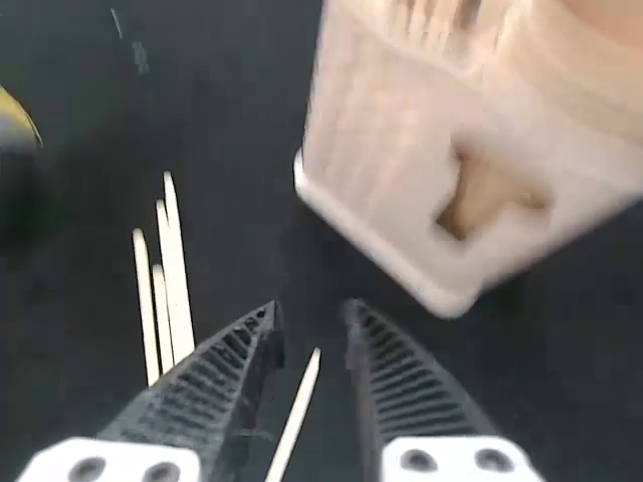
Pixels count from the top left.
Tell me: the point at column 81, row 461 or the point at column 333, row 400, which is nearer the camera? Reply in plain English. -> Checking the point at column 81, row 461 against the point at column 333, row 400, the one with less depth is the point at column 81, row 461.
